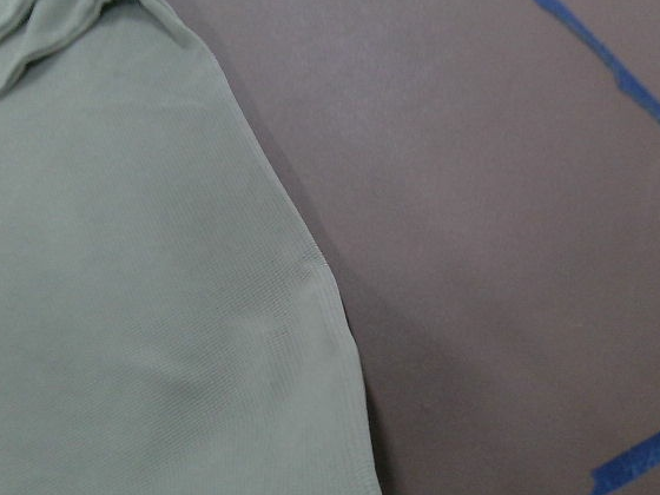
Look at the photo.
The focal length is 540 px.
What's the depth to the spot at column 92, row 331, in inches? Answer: 13.5 in
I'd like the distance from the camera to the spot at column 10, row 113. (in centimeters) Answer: 42.6 cm
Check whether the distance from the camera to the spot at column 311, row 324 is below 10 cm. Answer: no
